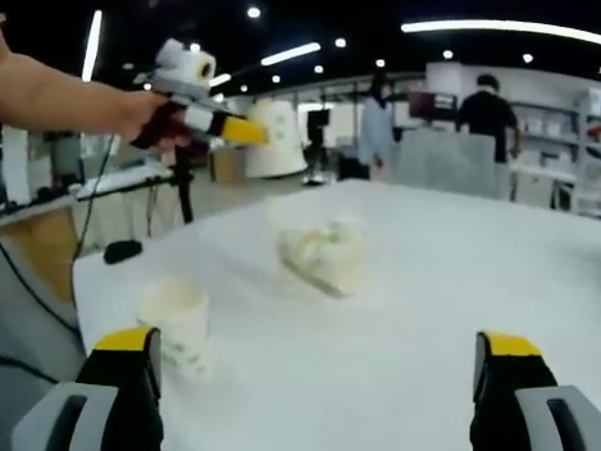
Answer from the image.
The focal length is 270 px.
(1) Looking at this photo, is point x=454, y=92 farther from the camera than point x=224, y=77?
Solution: No.
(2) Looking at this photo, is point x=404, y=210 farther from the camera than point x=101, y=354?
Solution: Yes.
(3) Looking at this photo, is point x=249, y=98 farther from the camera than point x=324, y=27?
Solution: Yes.
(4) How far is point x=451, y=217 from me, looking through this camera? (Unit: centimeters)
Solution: 69 cm or so.
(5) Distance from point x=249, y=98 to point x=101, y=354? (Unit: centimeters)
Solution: It's about 600 cm.
